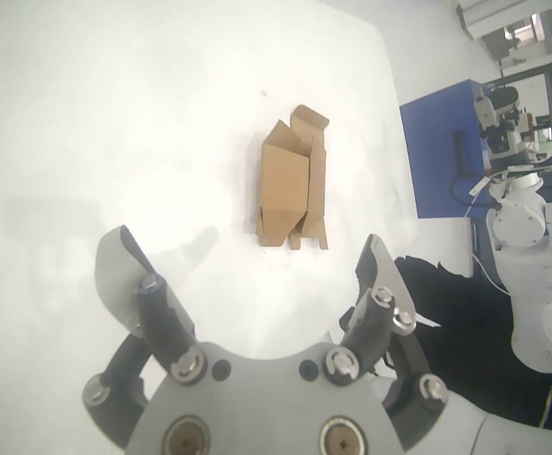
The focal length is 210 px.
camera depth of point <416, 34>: 94.8 inches
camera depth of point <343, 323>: 15.9 inches
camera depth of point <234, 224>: 10.8 inches
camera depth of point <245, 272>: 11.1 inches
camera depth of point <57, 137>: 6.8 inches
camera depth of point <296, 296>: 13.2 inches
